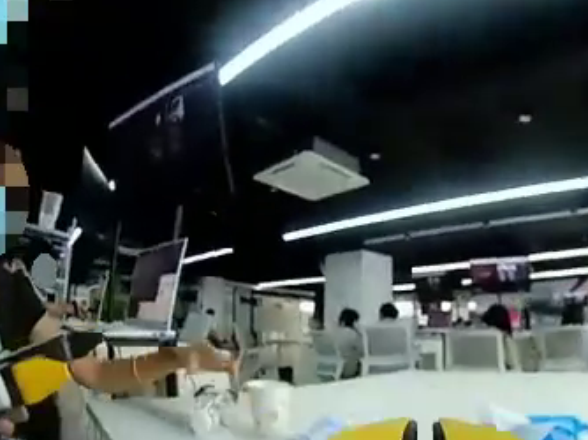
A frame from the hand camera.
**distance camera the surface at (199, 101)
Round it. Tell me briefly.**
The z-distance from the camera to the surface at (199, 101) is 1.0 metres.

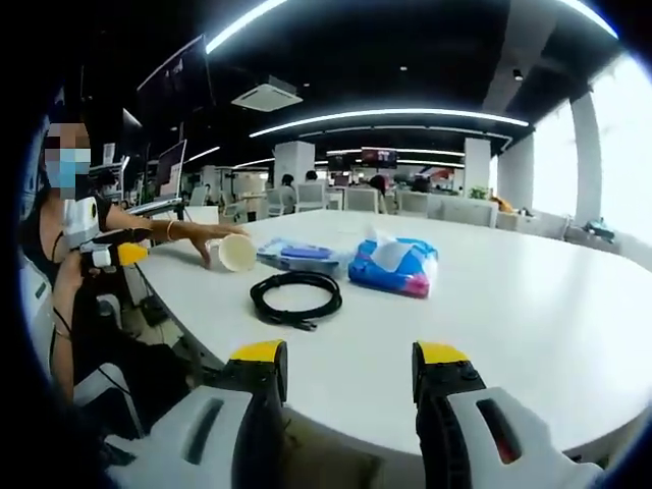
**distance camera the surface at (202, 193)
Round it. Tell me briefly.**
The z-distance from the camera to the surface at (202, 193) is 2.4 metres.

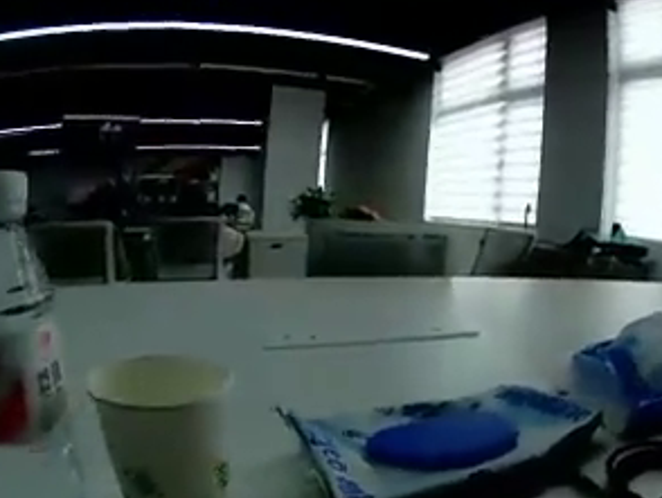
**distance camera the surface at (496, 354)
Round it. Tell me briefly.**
The z-distance from the camera to the surface at (496, 354) is 0.6 metres.

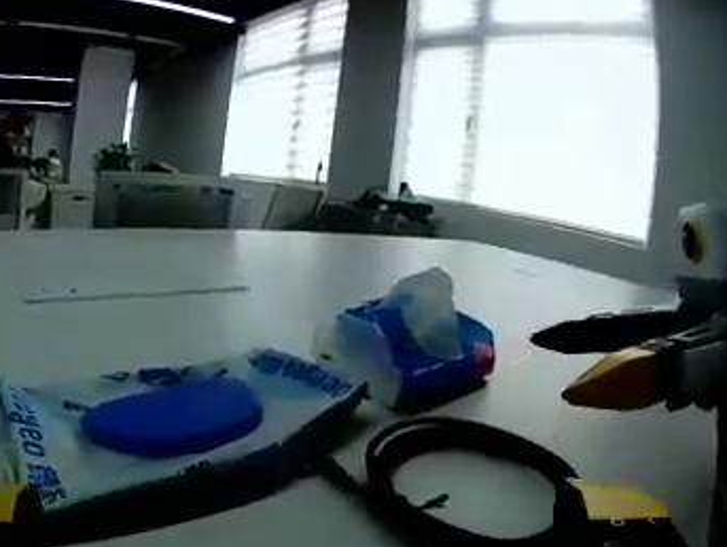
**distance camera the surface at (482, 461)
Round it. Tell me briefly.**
The z-distance from the camera to the surface at (482, 461) is 0.3 metres.

